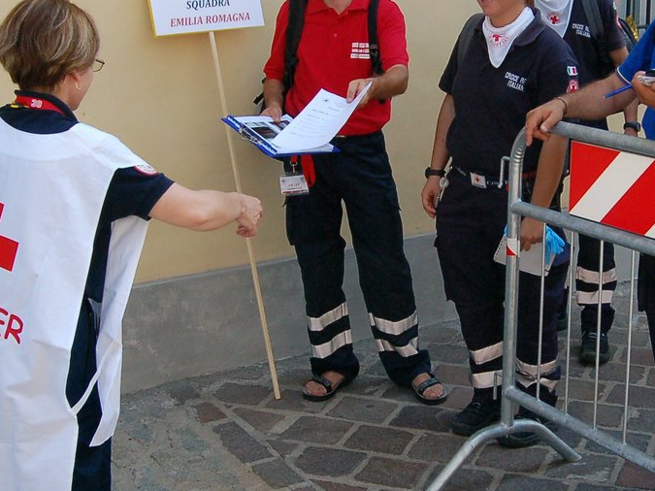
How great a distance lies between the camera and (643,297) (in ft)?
11.6

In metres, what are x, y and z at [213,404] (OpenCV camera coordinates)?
(-0.50, 0.71, 4.73)

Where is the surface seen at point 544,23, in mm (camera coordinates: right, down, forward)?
(858, -877, 3930)

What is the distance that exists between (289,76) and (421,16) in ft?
3.39

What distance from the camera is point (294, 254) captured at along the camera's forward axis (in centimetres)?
523

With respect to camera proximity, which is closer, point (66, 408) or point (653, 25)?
point (66, 408)

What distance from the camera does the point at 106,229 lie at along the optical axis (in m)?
2.77

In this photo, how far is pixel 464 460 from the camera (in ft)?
12.7

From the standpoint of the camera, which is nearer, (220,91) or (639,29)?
(220,91)

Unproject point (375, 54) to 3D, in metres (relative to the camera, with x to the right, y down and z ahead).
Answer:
(0.21, -0.85, 4.52)

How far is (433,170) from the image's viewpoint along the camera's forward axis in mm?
4325

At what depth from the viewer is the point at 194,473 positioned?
4.12 m

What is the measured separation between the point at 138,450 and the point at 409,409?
3.82ft

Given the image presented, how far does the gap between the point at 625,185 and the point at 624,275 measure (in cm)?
307

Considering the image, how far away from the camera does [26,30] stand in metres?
2.70

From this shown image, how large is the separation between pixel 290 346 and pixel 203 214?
2622 mm

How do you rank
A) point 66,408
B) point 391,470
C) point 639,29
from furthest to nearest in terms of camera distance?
point 639,29, point 391,470, point 66,408

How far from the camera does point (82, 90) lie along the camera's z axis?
282cm

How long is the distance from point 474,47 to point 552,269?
0.99 metres

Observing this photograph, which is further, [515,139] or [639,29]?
[639,29]

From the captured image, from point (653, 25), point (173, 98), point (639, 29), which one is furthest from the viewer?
point (639, 29)

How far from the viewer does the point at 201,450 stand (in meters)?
4.30

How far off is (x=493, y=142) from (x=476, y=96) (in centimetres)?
20
